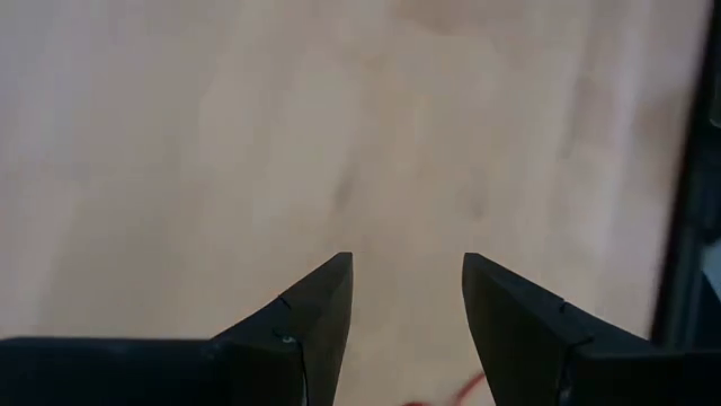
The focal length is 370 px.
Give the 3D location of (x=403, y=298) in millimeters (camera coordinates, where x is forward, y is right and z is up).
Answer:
(225, 25, -56)

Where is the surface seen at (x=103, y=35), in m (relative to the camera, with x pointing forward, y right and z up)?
(0.206, -0.149, 0.098)

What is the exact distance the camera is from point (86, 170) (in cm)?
20.1

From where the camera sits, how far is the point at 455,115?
0.236 m

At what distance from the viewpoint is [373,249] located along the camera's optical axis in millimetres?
224

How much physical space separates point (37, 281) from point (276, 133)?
151mm

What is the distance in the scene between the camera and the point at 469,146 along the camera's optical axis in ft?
0.776

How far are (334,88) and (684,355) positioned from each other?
0.214 meters

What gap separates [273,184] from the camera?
0.216m

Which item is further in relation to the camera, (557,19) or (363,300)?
(557,19)

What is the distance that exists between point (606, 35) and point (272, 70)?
0.771 ft

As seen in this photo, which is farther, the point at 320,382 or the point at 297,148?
the point at 297,148

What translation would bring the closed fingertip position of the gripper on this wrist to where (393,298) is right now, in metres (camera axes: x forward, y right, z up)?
(0.114, 0.008, -0.037)

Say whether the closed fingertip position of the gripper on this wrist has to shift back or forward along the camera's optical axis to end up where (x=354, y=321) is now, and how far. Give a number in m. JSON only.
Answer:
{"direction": "forward", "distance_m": 0.110}

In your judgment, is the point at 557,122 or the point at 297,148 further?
the point at 557,122

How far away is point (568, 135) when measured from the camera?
0.815ft

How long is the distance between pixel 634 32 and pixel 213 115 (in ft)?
0.975

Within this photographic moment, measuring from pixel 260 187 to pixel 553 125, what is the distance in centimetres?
19.7

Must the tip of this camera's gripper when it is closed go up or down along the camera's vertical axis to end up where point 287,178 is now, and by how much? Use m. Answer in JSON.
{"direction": "up", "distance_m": 0.036}

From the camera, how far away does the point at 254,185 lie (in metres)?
0.215

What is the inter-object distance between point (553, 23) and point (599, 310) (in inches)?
7.88

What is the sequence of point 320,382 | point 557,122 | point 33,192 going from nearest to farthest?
point 320,382
point 33,192
point 557,122

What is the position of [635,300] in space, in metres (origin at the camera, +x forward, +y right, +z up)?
(0.251, 0.189, -0.065)

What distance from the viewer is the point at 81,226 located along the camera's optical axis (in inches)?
7.84

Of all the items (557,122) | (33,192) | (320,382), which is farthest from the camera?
(557,122)

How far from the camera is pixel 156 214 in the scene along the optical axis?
205 mm

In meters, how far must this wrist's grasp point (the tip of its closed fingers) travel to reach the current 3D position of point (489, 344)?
0.037
